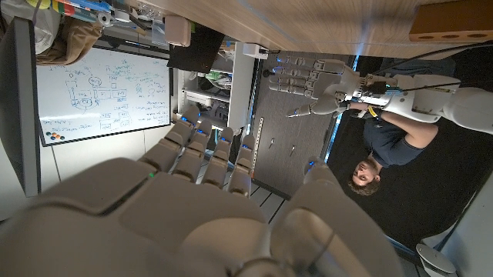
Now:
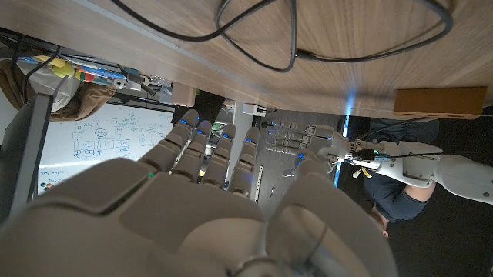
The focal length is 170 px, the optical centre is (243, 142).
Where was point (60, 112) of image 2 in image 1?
[46, 54]
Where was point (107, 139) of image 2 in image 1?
[103, 89]
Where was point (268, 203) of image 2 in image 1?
[267, 153]
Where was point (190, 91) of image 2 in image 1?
[185, 25]
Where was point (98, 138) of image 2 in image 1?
[94, 87]
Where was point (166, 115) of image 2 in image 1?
[161, 63]
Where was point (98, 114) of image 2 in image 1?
[89, 60]
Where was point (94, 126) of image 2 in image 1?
[86, 74]
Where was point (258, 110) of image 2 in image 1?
[260, 51]
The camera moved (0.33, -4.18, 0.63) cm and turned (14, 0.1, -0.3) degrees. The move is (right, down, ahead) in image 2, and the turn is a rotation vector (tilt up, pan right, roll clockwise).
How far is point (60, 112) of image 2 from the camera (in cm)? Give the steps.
In image 1: (46, 54)
Lens distortion: small, but non-square pixels can throw off triangulation
Depth ≈ 88.7 cm
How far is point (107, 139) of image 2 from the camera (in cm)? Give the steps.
In image 1: (103, 89)
Lens distortion: small
With the camera's turn undone = (103, 89) rotated by (-14, -0.1, 0.3) degrees = (109, 131)
Parallax in y = 131 - 139 = -8 px, too small to triangulate
Depth ≈ 153.3 cm
